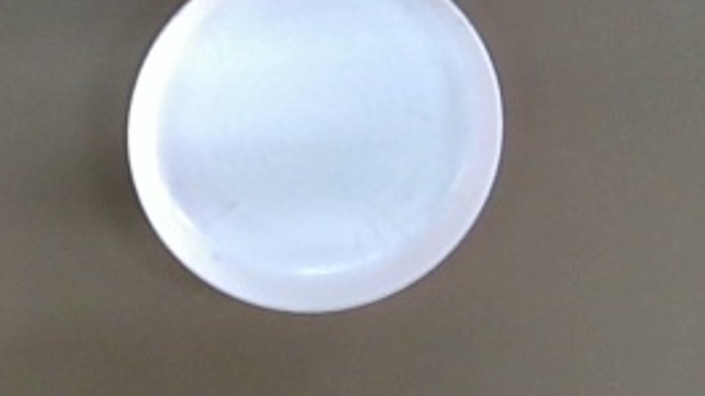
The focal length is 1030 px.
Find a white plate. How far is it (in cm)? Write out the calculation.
Location: (317, 110)
Opposite edges: (129, 131), (501, 131)
Size in the image = 501 − 129 = 372 px
Actual size ≈ 18.3 cm
Depth = focal length × actual size ÷ size in the image = 1030 × 18.3 ÷ 372 = 50.7 cm
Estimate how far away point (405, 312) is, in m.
0.546
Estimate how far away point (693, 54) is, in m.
0.519
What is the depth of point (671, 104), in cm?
52.5
